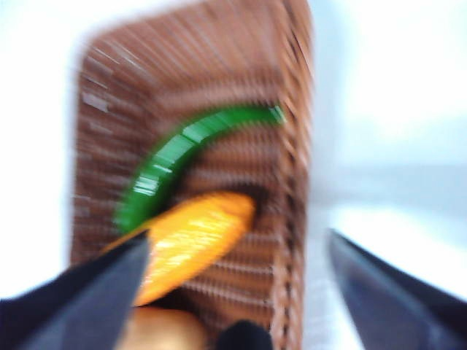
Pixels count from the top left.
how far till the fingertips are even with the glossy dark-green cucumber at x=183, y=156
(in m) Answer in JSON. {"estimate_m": 0.12}
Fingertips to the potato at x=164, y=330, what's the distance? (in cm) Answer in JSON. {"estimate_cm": 7}
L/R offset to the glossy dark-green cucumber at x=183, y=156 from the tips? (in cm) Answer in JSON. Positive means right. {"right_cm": -4}
